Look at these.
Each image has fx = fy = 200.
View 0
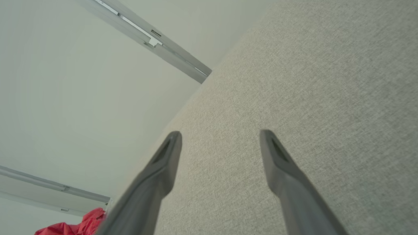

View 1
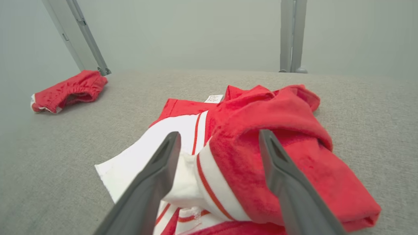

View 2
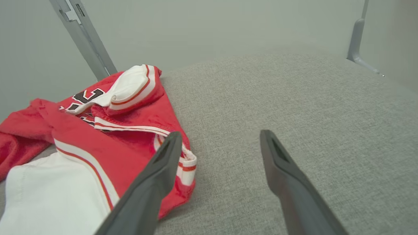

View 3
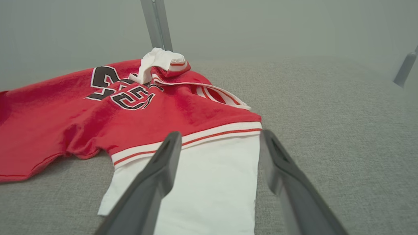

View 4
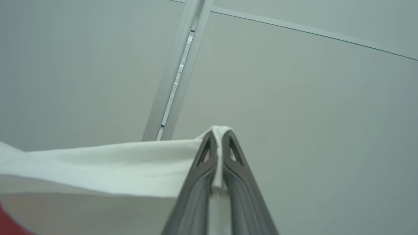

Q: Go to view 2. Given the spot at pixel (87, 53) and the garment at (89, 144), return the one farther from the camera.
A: the spot at pixel (87, 53)
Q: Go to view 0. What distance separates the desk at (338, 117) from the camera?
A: approx. 15.8 cm
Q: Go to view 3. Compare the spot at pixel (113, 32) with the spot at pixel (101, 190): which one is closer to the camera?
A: the spot at pixel (101, 190)
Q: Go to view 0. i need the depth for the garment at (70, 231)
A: approx. 52.4 cm
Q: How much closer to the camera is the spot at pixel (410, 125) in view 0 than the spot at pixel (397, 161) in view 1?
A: 6.4 cm
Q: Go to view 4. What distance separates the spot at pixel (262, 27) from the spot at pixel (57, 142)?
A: approx. 64.3 cm
